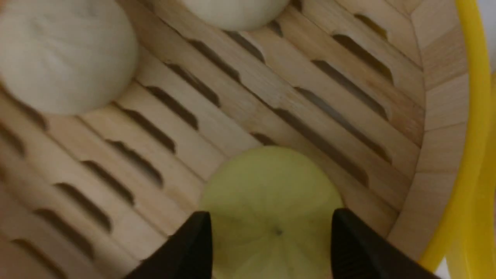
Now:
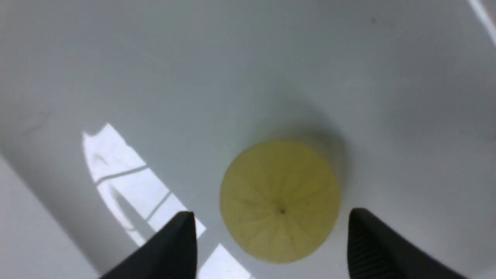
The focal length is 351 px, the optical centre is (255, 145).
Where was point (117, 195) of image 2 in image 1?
out of view
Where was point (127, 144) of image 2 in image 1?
out of view
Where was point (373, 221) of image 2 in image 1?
on the gripper
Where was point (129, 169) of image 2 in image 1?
out of view
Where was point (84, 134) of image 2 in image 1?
out of view
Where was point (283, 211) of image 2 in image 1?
moved
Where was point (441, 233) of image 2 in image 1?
out of view
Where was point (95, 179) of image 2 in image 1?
out of view
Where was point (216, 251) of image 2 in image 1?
out of view
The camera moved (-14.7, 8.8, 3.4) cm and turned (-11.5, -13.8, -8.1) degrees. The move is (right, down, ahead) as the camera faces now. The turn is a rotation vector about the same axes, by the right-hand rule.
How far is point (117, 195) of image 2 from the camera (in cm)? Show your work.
Same point in image 1: out of view, so can't triangulate
Estimated depth ≈ 22.4 cm
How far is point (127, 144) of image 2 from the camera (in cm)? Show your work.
Same point in image 1: out of view, so can't triangulate
Estimated depth ≈ 21.6 cm
